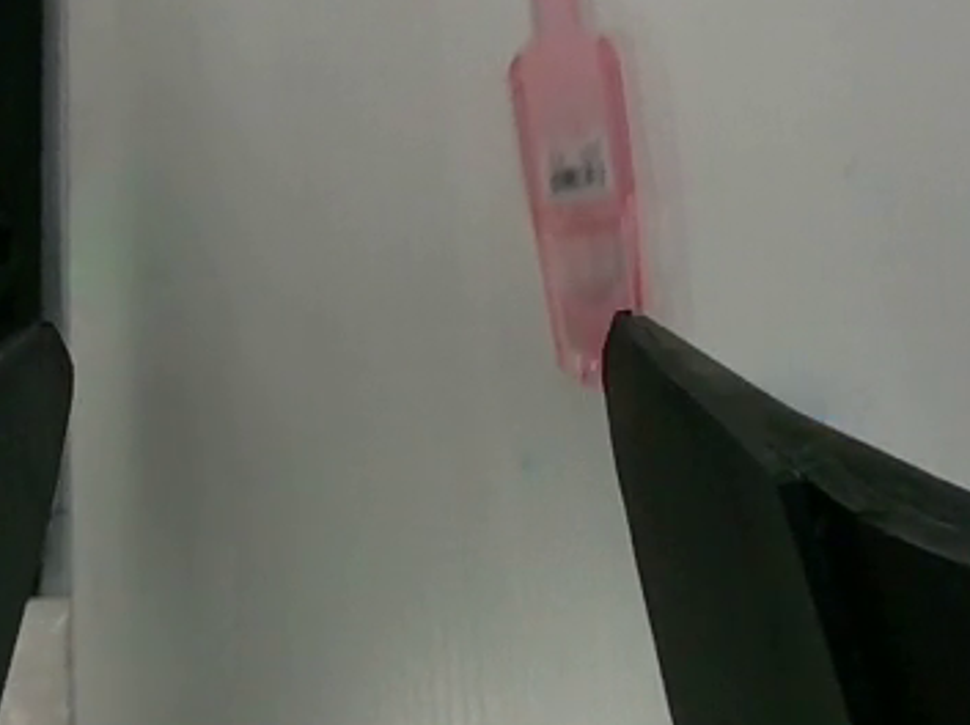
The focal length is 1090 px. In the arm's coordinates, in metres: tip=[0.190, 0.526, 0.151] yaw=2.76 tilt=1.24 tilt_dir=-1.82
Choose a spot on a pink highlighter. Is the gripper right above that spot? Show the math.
Pink highlighter: pixel (567, 83)
Spot straight below the gripper: (548, 444)
Gap right in the picture ≈ 0.014 m
Gap up in the picture ≈ 0.086 m
Picture right, in the arm's axes = (cos(yaw), sin(yaw)) = (cos(2.76), sin(2.76)) = (-0.928, 0.372)
Picture up, in the arm's axes = (-sin(yaw), cos(yaw)) = (-0.372, -0.928)
Move = gap right · picture right + gap up · picture up = 0.014 · (-0.928, 0.372) + 0.086 · (-0.372, -0.928) = (-0.045, -0.075) m
New position = tip + move = (0.190, 0.526) + (-0.045, -0.075) = (0.145, 0.451) m
Length of the move = √((-0.045)² + (-0.075)²) = 0.087 m
Lined up (within 0.02 m)? 0.087 ≥ 0.02, so no
